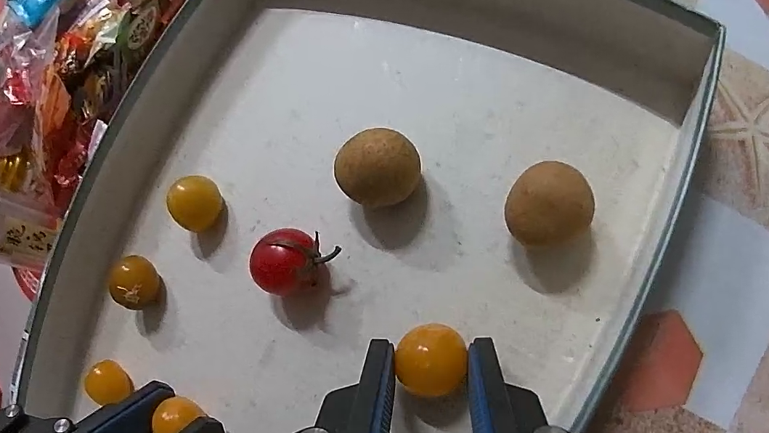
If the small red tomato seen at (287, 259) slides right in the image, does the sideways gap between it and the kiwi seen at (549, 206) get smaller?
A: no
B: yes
B: yes
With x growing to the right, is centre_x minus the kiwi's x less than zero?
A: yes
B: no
A: yes
